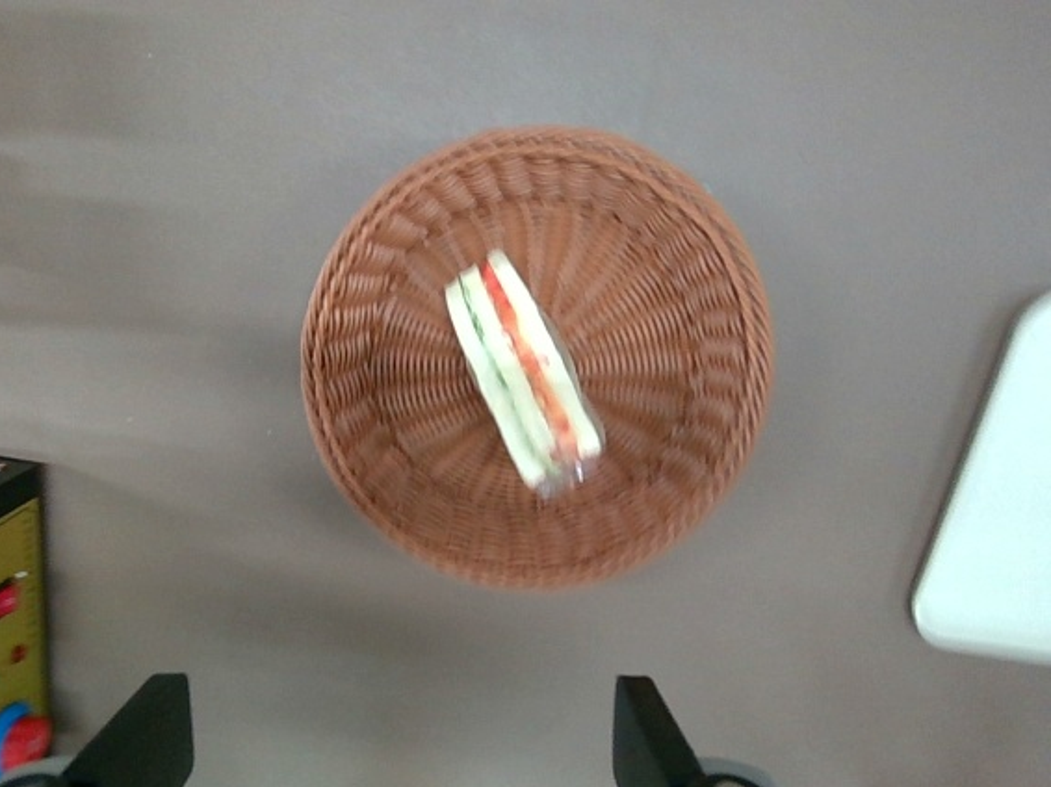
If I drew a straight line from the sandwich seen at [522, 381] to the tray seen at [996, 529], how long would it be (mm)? 390
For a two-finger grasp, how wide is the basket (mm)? 291
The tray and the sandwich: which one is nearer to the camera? sandwich
